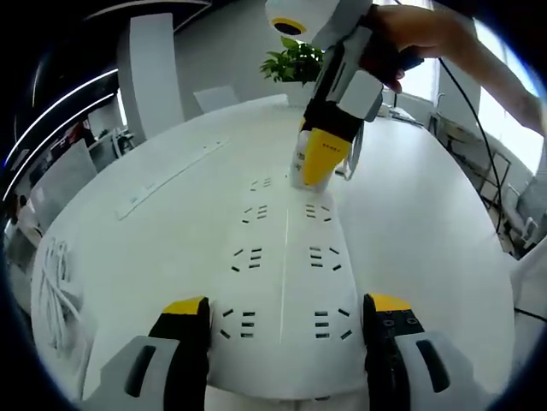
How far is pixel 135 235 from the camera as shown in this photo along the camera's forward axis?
17.7 centimetres

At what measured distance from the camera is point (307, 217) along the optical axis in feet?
0.461

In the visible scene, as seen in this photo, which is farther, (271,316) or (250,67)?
(250,67)

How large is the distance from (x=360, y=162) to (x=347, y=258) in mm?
223

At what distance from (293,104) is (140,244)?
2.619ft

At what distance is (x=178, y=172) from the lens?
11.51 inches

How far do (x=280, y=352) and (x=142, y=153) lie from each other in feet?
2.212

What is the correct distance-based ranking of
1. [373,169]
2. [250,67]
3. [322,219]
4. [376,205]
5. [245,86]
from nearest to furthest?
[322,219] → [376,205] → [373,169] → [250,67] → [245,86]

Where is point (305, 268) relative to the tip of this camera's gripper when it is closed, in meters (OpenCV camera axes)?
(0.017, -0.018, -0.022)

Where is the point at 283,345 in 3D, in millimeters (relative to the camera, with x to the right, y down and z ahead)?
(1, 63, 70)

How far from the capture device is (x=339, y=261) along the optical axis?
0.108 metres

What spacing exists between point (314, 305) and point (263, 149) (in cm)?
30.4

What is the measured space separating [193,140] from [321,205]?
0.451 m

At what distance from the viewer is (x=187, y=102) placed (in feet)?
7.354

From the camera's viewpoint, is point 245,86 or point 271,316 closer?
point 271,316

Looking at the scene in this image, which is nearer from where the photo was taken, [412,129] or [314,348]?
[314,348]

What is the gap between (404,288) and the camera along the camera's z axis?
11.6 centimetres

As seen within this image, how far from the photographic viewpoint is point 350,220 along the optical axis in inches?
7.03

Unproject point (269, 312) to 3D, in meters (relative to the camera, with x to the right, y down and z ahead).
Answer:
(-0.006, 0.051, 0.084)

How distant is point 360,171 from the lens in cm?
25.4

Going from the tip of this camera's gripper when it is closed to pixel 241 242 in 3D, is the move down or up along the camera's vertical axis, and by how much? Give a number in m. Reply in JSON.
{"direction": "up", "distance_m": 0.031}

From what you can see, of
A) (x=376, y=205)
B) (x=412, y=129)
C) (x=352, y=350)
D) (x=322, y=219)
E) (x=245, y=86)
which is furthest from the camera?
(x=245, y=86)

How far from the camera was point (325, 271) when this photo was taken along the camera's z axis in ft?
0.335

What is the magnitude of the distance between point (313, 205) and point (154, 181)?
306mm

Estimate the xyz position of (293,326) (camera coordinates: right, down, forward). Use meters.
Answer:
(0.006, 0.056, 0.077)

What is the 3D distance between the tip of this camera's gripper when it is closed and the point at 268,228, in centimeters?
4.1

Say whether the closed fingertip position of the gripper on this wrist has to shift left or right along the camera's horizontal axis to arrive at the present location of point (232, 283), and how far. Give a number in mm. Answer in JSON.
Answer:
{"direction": "left", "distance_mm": 26}
